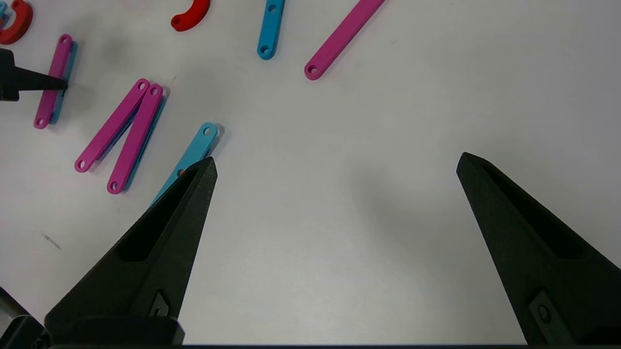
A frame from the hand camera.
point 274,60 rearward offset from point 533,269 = 0.25 m
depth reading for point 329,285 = 0.27 m
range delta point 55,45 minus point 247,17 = 0.07 m
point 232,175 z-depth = 0.31 m
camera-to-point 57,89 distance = 0.39 m
